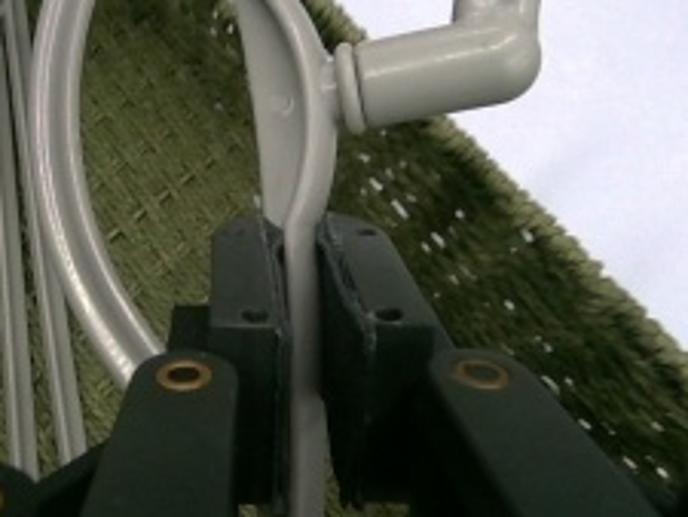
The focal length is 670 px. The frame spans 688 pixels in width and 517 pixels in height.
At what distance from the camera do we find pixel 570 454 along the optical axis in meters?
0.064

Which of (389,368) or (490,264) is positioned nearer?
(389,368)

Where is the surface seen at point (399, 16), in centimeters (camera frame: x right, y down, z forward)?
(2.5, -11.6, 32.2)

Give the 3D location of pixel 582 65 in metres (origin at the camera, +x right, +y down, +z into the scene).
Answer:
(0.112, -0.093, 0.337)

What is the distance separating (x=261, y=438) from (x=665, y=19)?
0.351 m

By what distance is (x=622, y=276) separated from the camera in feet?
1.025

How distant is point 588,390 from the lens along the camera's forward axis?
8.00 inches

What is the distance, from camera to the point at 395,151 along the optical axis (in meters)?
0.200

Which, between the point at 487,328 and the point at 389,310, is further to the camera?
the point at 487,328

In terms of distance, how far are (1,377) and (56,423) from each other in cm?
2.8

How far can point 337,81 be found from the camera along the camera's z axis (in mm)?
92

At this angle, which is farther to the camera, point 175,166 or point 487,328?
point 175,166

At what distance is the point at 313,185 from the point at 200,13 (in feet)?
0.576

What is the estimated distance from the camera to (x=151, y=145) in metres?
0.273

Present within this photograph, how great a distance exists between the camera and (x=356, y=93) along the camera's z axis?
9.2cm

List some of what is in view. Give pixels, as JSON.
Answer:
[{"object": "grey hanger", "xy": [298, 154]}]

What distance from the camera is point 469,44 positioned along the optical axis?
0.312 feet

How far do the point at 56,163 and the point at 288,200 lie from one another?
0.034 m
